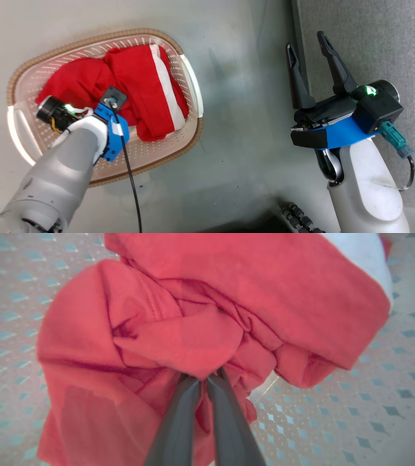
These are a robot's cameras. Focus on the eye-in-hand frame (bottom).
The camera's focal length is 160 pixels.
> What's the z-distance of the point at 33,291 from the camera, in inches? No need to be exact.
The camera is 4 inches from the point at 33,291.
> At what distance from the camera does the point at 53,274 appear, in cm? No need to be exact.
10 centimeters or so.
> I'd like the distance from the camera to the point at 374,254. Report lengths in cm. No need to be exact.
Maybe 18 centimeters.
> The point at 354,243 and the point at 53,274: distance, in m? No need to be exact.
approx 0.30 meters
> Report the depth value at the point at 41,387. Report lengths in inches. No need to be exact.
It's roughly 5 inches from the lens.
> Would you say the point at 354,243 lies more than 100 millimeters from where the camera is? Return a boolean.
true
